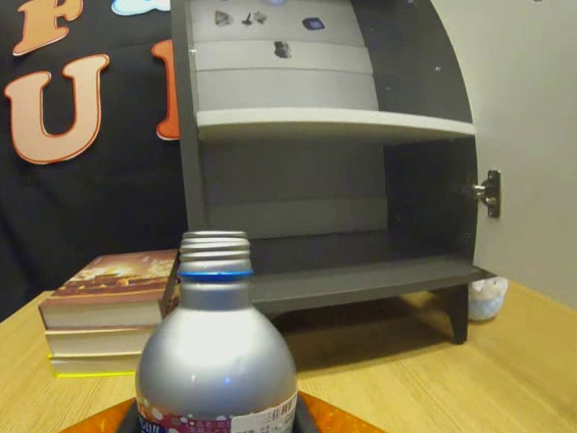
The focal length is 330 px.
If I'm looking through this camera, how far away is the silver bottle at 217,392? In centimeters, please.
roughly 9cm

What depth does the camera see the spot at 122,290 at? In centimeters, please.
roughly 38cm

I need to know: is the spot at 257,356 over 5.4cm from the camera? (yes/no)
yes

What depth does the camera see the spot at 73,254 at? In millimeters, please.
roughly 712mm

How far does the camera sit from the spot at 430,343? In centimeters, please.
roughly 44cm

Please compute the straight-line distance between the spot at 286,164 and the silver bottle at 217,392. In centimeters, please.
roughly 54cm

